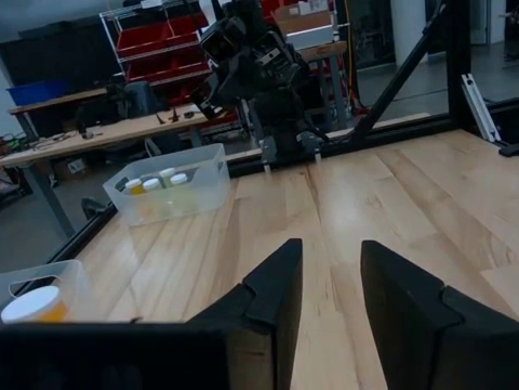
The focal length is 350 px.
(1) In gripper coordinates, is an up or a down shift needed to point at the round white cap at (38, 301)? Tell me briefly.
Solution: Shift down.
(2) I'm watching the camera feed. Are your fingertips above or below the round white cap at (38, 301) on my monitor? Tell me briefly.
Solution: In the 2D image, the fingertips are above the round white cap at (38, 301).
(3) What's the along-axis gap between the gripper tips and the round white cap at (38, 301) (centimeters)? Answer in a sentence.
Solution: Ignoring sideways offset, the round white cap at (38, 301) is ahead of the fingertips along the gripper's axis by 16.2 cm.
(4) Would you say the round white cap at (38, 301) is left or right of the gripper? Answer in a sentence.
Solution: Aligning the TCP with the round white cap at (38, 301) requires a shift to the left.
